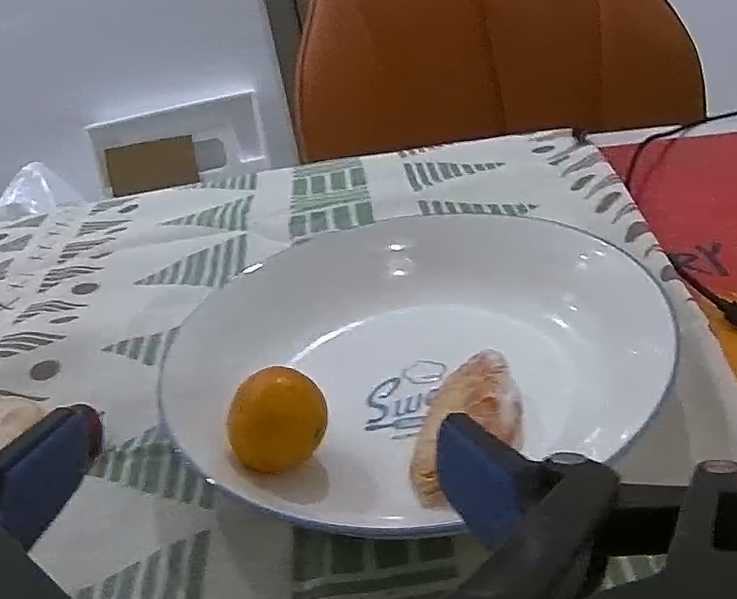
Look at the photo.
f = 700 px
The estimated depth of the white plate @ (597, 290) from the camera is 11.9 inches.
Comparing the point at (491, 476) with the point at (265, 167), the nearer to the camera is the point at (491, 476).
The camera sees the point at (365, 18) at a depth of 29.1 inches.
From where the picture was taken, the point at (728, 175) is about 17.8 inches away.
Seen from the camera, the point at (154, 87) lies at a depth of 67.0 inches.
